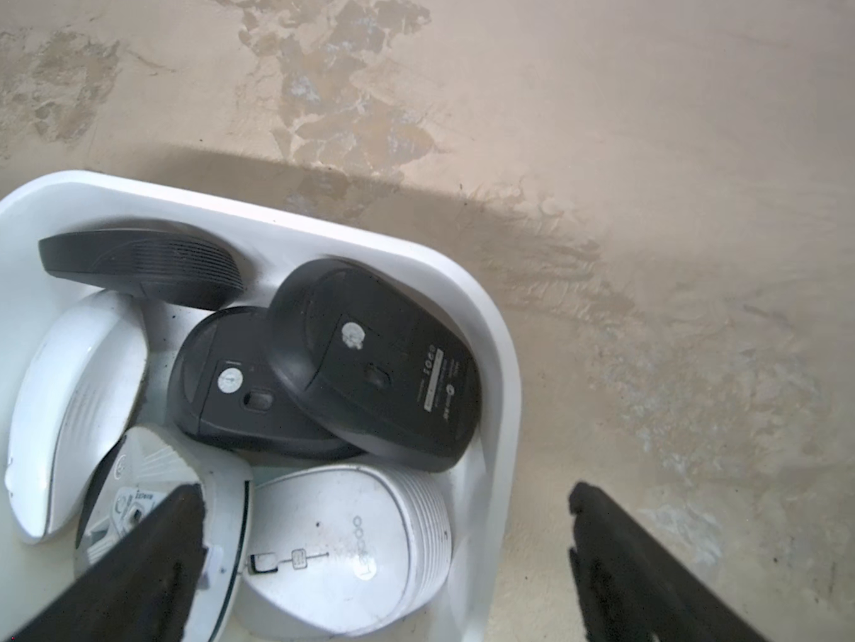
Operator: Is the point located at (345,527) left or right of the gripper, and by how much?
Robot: left 17 millimetres
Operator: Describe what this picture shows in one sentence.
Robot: A white plastic container holding black computer mice and several rounded white objects sits on a worn beige surface, with dark gripper fingers at the bottom of the view.
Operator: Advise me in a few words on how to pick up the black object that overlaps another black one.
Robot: Grip it gently by its sides.
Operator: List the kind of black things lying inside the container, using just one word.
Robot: Mice
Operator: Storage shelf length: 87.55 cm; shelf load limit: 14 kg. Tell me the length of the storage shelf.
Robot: The storage shelf is 87.55 cm long.
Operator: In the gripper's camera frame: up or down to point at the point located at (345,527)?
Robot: down
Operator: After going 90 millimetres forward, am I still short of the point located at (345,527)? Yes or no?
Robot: no
